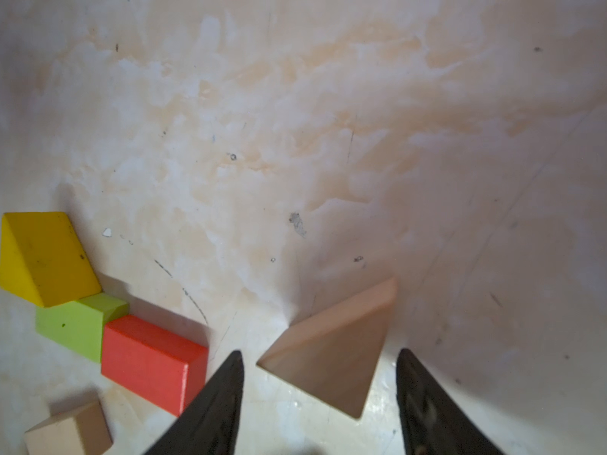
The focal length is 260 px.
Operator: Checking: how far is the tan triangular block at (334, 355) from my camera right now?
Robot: Around 0.084 m.
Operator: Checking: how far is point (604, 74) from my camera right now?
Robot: Around 0.079 m.
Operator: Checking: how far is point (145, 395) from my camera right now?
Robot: Around 0.140 m.
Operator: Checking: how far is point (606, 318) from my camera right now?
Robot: Around 0.082 m.
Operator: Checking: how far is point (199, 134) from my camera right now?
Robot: Around 0.137 m.
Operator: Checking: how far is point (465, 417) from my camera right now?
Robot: Around 0.066 m.
